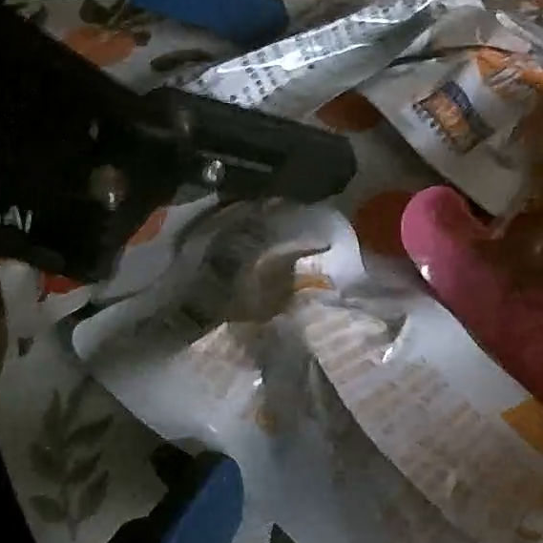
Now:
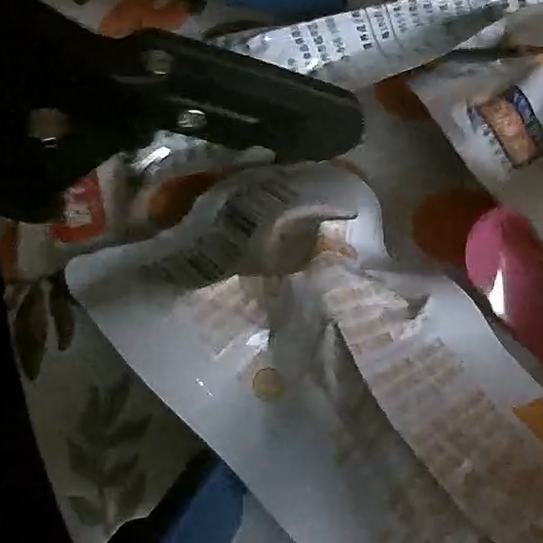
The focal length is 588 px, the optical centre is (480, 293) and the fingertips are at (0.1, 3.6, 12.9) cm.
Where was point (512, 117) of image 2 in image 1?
[453, 109]
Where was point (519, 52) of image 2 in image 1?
[449, 52]
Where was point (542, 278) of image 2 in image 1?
[468, 250]
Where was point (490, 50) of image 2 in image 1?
[423, 54]
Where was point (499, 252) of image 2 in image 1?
[429, 233]
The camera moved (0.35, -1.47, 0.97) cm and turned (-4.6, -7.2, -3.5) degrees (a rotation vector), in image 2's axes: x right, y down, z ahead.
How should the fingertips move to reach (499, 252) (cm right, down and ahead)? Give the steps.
Match in image 1: (429, 233)
Lens distortion: small
With the camera's turn undone = (429, 233) rotated by (4.6, 7.2, 3.5) degrees = (508, 184)
Shift in y = 184 - 252 = -68 px
Pixels from centre = 184 - 293 = -109 px
Depth = (focal length · move down - pixels from centre · move ahead) / shift = (588 · (-1.47) - (-109) · 0.97) / (-68) = (-864.36 - (-105.73)) / (-68) = -758.63 / (-68) = 11.2 cm
Right of the camera = (x - centre x) · depth / focal length = (499 - 480) · 11.2 / 588 = 0.4 cm
Down from the camera = (y - centre y) · depth / focal length = (252 - 293) · 11.2 / 588 = -0.8 cm
From the fingertips = (right, down, depth) - fingertips = (0.4, -0.8, 11.2) - (0.1, 3.6, 12.9) = (0.3, -4.4, -1.7) cm
Between the fingers? no
